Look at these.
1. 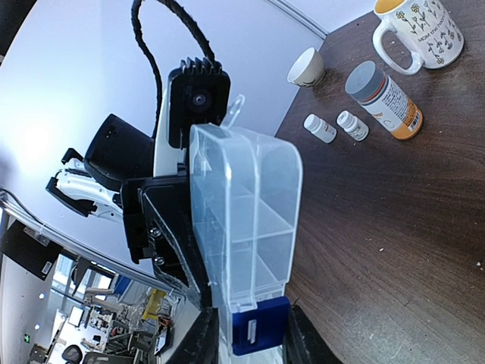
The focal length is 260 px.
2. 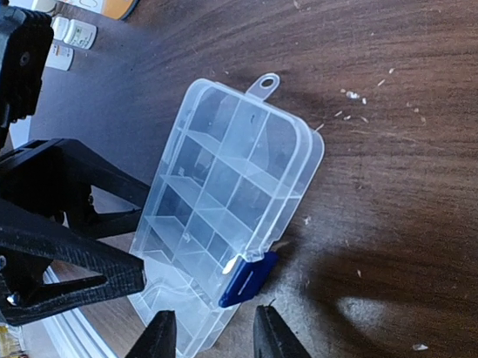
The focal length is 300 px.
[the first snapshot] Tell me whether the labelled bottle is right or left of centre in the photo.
right
